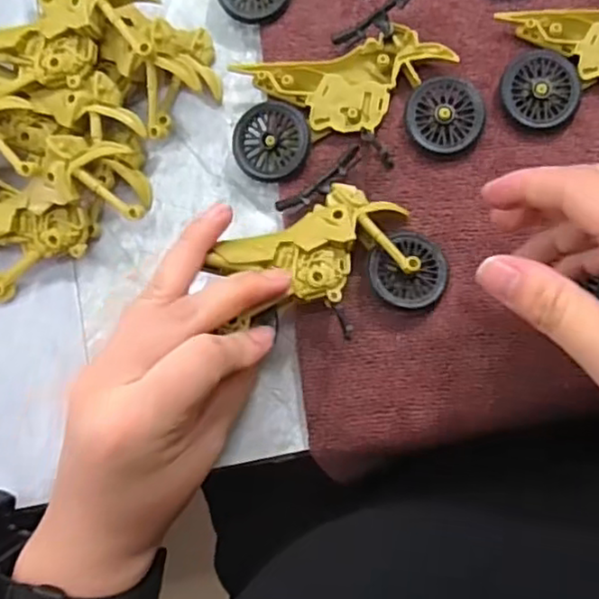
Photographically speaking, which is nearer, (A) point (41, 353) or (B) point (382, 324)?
(B) point (382, 324)

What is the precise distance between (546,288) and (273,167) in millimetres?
156

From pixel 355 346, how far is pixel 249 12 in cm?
17.7

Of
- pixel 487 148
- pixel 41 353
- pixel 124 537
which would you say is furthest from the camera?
pixel 41 353

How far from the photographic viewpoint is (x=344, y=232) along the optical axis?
0.294 metres

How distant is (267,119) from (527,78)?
0.127 metres

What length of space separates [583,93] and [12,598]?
336 millimetres

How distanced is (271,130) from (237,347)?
4.58 inches

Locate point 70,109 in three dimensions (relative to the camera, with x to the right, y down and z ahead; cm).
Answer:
(-10.6, -9.0, 32.7)

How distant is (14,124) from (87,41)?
5.3 centimetres

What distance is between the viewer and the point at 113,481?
0.834 ft

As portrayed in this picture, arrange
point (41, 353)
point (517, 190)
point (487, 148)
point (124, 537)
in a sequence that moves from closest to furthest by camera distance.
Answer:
1. point (517, 190)
2. point (124, 537)
3. point (487, 148)
4. point (41, 353)

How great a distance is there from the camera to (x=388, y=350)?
1.008ft

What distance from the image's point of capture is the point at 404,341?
0.306 meters

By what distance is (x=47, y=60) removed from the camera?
1.069 ft

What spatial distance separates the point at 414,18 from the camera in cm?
32.2

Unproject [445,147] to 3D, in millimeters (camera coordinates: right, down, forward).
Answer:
(71, -73, 309)

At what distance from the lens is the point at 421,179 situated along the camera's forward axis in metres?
0.314

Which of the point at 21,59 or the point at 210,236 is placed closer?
the point at 210,236

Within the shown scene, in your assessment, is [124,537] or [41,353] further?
[41,353]

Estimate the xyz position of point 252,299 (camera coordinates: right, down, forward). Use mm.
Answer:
(-18, 0, 270)

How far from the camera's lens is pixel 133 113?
1.093ft

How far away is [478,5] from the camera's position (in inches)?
12.58
